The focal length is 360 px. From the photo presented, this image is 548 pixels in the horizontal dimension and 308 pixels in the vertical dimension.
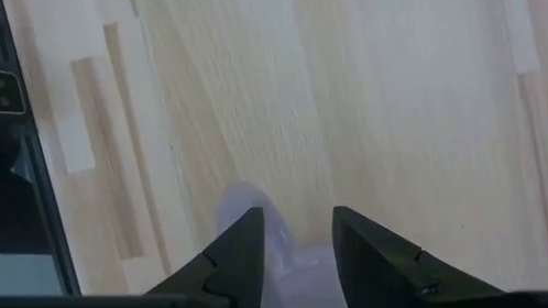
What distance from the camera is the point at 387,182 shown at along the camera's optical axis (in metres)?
0.200

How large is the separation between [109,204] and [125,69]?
139mm

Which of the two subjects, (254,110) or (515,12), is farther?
(515,12)

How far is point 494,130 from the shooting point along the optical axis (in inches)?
7.68

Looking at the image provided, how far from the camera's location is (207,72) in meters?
0.202

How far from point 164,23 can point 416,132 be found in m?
0.154

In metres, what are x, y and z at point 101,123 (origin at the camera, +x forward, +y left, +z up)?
(0.360, 0.177, 0.031)

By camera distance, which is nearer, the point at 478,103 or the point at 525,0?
the point at 478,103

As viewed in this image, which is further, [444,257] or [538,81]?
[538,81]

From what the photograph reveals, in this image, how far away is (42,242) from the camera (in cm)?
37.2

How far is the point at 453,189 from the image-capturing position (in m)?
0.199

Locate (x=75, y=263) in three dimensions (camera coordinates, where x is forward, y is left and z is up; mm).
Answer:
(371, 212, -117)

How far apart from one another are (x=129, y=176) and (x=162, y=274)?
0.107 meters

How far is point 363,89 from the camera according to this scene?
0.198 meters

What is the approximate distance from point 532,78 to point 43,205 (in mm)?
500

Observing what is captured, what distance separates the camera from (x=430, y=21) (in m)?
0.194

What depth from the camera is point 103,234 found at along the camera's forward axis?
1.206 feet
